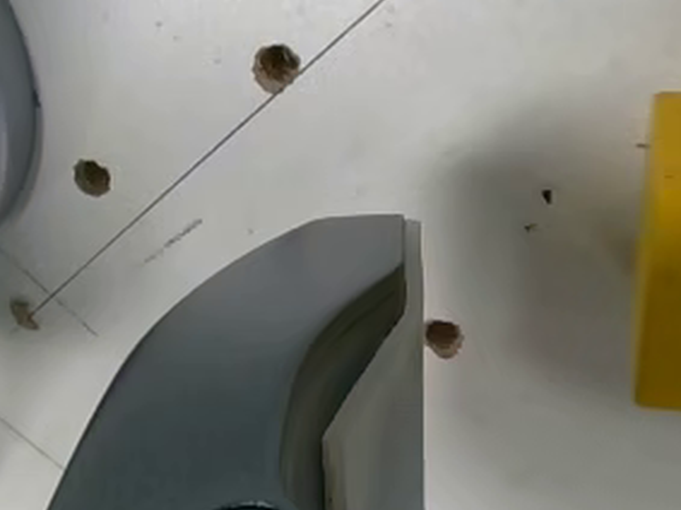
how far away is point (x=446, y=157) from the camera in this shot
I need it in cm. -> Roughly 18.0 centimetres.
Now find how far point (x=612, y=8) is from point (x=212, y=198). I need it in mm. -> About 87 millimetres, straight-line.
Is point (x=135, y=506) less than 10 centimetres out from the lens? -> Yep
